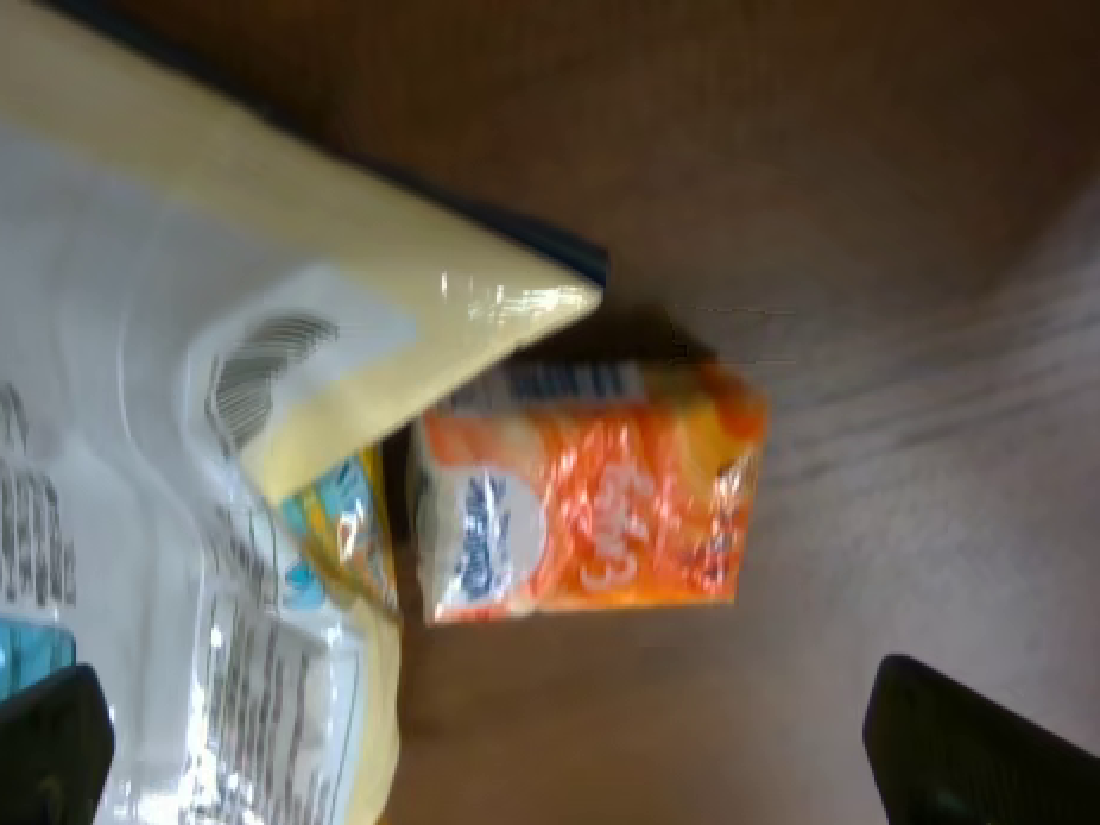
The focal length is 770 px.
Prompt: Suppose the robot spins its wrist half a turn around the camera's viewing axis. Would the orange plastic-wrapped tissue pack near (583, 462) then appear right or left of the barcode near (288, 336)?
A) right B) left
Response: B

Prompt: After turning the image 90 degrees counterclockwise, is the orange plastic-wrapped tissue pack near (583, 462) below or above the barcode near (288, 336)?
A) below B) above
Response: B

